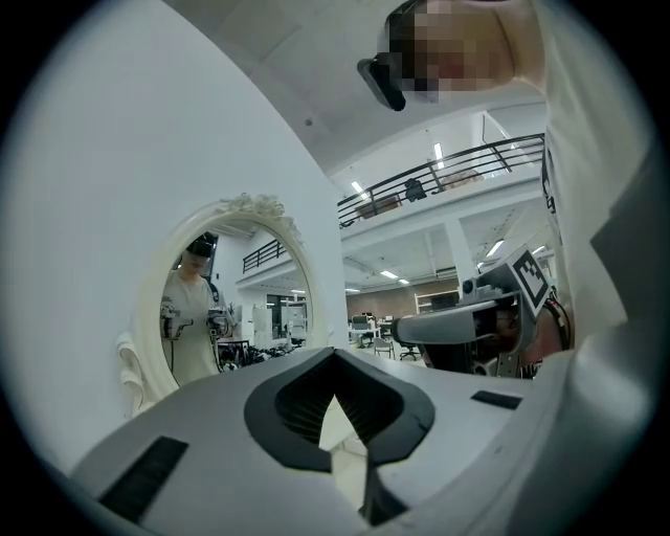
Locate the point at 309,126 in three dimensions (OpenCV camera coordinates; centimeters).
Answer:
(-66.6, -362.0, 319.8)

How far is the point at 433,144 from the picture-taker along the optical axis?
324.5 centimetres

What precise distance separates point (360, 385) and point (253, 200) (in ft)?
1.641

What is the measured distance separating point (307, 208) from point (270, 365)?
68.2 cm

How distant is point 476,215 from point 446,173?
3.836ft

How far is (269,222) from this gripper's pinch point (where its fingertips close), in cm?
47.4

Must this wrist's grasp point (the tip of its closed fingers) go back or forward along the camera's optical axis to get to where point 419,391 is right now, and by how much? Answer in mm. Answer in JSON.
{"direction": "back", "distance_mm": 60}

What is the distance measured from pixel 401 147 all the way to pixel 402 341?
5.041 metres

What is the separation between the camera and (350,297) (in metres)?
5.845

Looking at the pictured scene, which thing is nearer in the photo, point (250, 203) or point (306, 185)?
point (250, 203)

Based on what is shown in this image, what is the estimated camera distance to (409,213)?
2.478 m

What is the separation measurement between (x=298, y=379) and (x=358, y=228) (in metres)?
3.130

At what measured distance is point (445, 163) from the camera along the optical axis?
2552mm

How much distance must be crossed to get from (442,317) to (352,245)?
10.079 ft

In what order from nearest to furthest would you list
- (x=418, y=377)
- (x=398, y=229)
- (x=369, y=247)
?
(x=418, y=377) → (x=398, y=229) → (x=369, y=247)

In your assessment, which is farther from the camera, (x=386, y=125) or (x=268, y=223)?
(x=386, y=125)

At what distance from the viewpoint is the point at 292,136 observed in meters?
0.743

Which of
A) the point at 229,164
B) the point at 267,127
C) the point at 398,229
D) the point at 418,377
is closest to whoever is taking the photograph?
the point at 418,377

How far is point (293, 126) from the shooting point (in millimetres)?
3130

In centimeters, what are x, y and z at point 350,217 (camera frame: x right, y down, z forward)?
(33.5, -116.6, 350.8)

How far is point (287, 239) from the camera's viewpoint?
0.540 meters

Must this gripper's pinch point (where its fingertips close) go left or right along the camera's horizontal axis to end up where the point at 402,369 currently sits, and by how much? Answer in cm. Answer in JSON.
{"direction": "right", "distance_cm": 2.7}

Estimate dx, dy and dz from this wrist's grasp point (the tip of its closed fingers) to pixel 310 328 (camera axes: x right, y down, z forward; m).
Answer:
(-0.102, 0.173, 0.458)

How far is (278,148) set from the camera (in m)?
0.606

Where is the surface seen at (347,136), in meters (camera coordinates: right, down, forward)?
(0.298, -3.412, 3.397)

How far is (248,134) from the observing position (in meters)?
0.466
